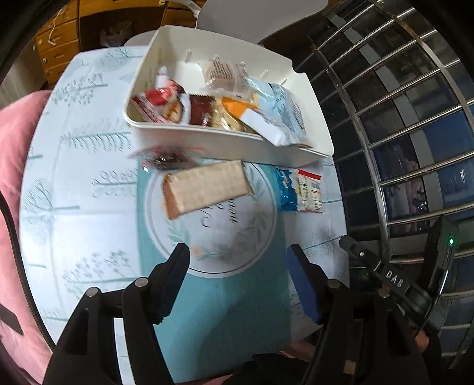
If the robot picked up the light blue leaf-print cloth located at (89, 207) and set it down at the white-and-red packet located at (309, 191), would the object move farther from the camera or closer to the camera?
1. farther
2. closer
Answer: 1. farther
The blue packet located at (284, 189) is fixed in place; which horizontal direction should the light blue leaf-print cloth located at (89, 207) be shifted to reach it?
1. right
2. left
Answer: 1. right
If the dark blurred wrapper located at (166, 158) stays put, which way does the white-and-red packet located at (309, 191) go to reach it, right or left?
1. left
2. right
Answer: 1. left
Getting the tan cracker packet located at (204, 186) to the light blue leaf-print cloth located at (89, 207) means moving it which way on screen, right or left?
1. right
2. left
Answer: 2. left
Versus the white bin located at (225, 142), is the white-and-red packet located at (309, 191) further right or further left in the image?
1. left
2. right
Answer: 2. right
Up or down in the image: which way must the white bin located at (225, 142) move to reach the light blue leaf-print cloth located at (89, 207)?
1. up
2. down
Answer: 2. down
